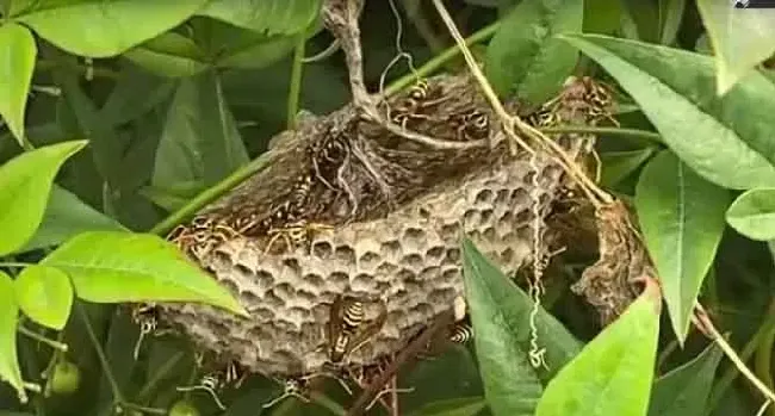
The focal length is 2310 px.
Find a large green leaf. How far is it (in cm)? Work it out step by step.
Position in the image: (136, 269)
Edges: (48, 255), (241, 308)
Size in pixels = √((241 − 48)² + (308 − 255)²) = 200 px
Real size ≈ 4.4 cm
Depth = focal length × real size / size in pixels = 2310 × 4.4 / 200 = 50.8 cm
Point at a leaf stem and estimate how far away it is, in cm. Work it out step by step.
Position in the image: (606, 131)
Edges: (540, 129), (661, 136)
Size in pixels = √((661 − 540)² + (136 − 129)²) = 121 px
Real size ≈ 2.9 cm
Depth = focal length × real size / size in pixels = 2310 × 2.9 / 121 = 55.4 cm
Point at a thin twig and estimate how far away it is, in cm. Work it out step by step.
Position in the image: (101, 356)
Edges: (79, 304), (122, 404)
Size in pixels = √((122 − 79)² + (404 − 304)²) = 109 px
Real size ≈ 2.9 cm
Depth = focal length × real size / size in pixels = 2310 × 2.9 / 109 = 61.5 cm
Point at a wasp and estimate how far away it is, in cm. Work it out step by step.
Position in the image: (351, 327)
Edges: (329, 359), (379, 302)
Size in pixels = √((379 − 329)² + (359 − 302)²) = 76 px
Real size ≈ 1.8 cm
Depth = focal length × real size / size in pixels = 2310 × 1.8 / 76 = 54.7 cm
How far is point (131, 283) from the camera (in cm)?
50.0
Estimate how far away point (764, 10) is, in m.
0.484
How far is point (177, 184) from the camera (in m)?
0.601
